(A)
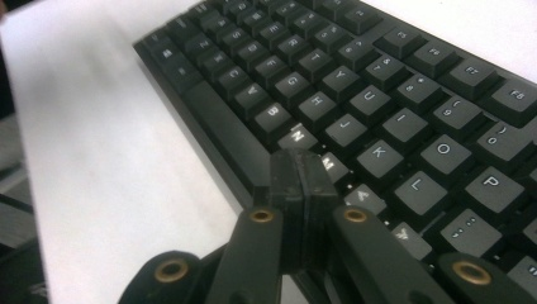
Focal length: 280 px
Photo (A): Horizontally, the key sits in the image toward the right.
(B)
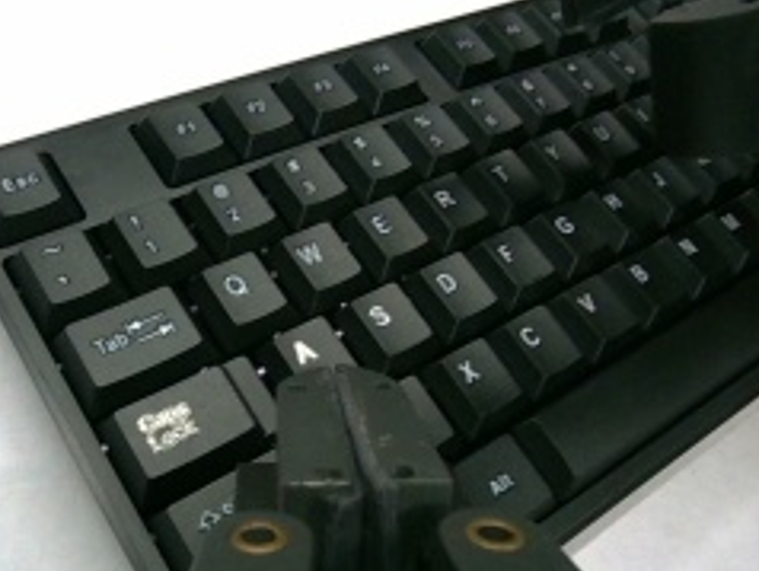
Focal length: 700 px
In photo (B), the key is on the left.
